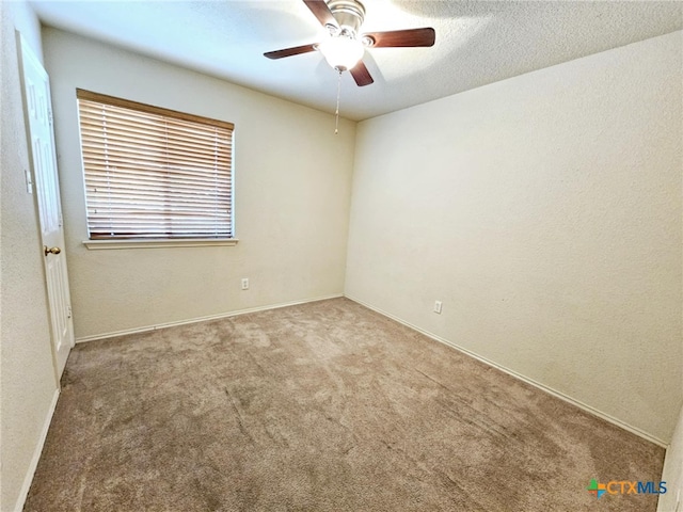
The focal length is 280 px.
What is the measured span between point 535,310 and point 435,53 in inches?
80.1

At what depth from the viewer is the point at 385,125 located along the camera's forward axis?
10.9 feet

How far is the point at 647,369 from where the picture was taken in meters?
1.76

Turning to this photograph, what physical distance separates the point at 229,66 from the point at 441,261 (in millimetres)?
2576

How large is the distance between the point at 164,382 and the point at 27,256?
1.09 m

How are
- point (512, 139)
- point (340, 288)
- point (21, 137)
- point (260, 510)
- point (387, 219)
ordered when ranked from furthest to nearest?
point (340, 288)
point (387, 219)
point (512, 139)
point (21, 137)
point (260, 510)

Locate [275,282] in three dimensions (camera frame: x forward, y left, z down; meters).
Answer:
(3.46, 0.80, 0.32)

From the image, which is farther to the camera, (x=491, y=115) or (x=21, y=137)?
(x=491, y=115)

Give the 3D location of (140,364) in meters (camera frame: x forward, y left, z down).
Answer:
(2.15, 1.52, 0.82)

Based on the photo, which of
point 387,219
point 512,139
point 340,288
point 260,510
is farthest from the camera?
point 340,288

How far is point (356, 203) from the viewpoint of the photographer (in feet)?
12.4

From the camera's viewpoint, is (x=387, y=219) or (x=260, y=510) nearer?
(x=260, y=510)

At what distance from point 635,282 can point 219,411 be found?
8.86 ft

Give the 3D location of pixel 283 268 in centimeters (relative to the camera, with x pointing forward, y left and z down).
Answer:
(349, 71, 15)

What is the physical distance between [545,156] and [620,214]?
618mm

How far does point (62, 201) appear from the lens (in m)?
2.17

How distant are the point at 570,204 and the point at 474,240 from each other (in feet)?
2.40

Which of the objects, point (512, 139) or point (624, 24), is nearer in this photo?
point (624, 24)

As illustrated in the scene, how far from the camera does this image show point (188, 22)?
5.93 ft

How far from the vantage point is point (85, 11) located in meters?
1.76

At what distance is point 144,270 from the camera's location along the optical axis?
8.50 feet

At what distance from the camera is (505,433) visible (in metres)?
1.72

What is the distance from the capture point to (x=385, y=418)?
1778mm
